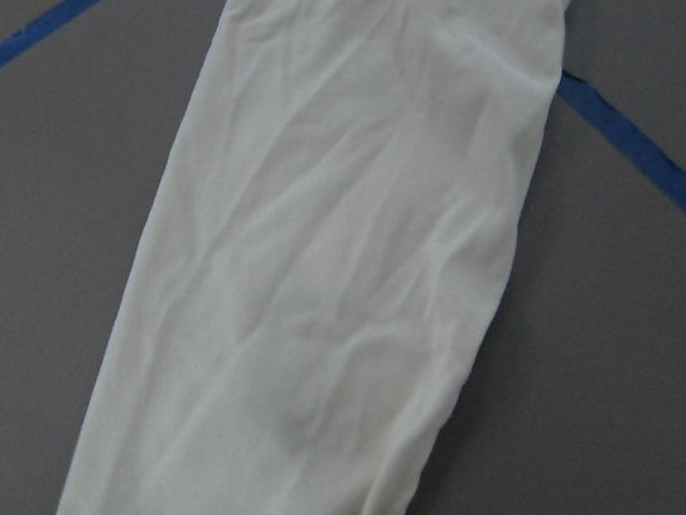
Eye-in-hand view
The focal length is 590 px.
The depth of pixel (537,155) is 0.182 metres.
In camera coordinates, pixel (445,29) has a depth of 0.192 metres.
In camera coordinates, pixel (676,349) has a depth of 0.168 metres.
The distance between the lens and pixel (424,482) is 0.161 metres.
Straight-line distance, pixel (676,349) to pixel (445,29): 0.119 metres.
Relative to the camera, pixel (603,135) sits at a depth of 0.187 metres.
The distance between the lens and pixel (600,284) is 0.174 metres.
Pixel (402,17) has a depth from the camera of 0.197 metres.
